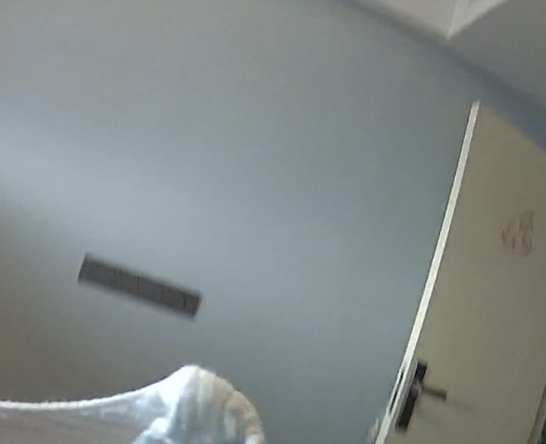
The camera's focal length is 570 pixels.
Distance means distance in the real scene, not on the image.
Euclidean distance the point at (112, 168) to the point at (514, 332)	5.6 ft.
the point at (538, 205) distance from viewpoint	7.6 ft.
Distance (the point at (461, 50), the point at (441, 139))	1.5 ft.
